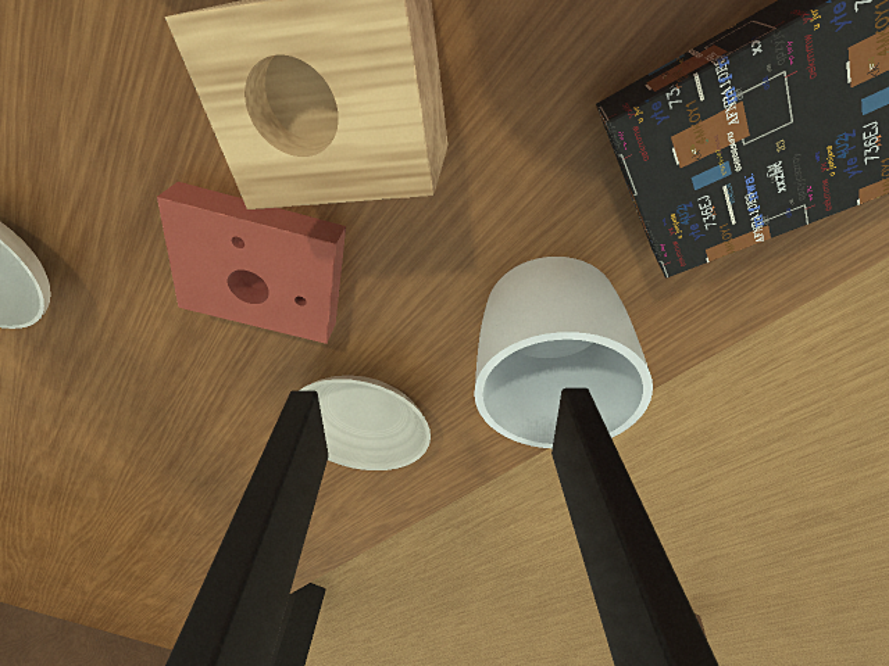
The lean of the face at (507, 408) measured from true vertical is 1°.
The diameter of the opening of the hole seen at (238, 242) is 7mm.
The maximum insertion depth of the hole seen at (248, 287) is 13mm.
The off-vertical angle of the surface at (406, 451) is 37°.
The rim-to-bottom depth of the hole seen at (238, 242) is 3mm.
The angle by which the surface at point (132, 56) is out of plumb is 90°.
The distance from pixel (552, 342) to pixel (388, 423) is 140mm.
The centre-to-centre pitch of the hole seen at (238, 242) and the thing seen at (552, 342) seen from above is 169mm.
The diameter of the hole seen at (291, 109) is 31mm.
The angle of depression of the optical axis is 49°.
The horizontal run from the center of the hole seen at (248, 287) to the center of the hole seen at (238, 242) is 28mm.
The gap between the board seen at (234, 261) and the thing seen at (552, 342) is 82mm.
